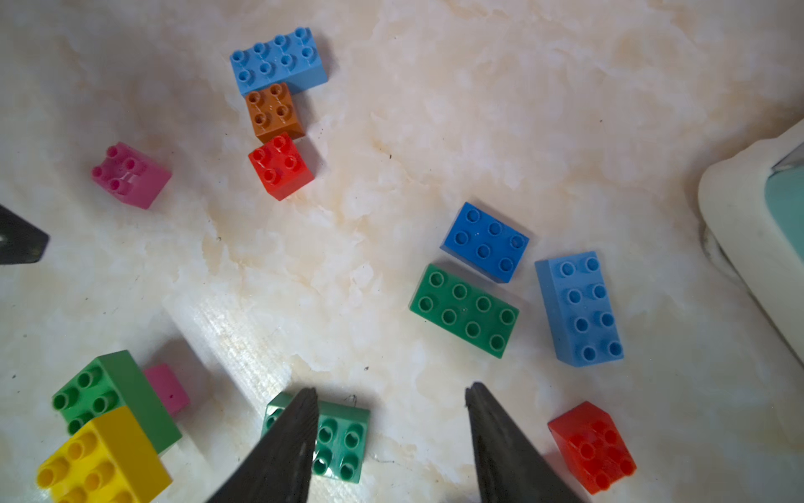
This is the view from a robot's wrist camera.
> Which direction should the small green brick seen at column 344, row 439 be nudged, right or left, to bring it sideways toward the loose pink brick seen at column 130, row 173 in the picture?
left
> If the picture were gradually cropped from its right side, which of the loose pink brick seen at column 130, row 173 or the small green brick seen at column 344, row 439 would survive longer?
the loose pink brick
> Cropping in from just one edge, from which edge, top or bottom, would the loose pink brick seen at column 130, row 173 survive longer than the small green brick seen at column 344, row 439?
bottom
